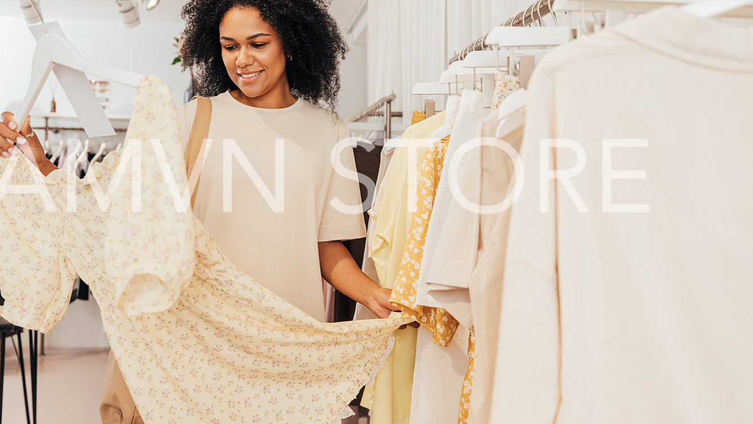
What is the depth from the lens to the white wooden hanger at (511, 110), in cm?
104.1
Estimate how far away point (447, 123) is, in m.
1.588
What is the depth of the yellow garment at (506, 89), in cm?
121.4
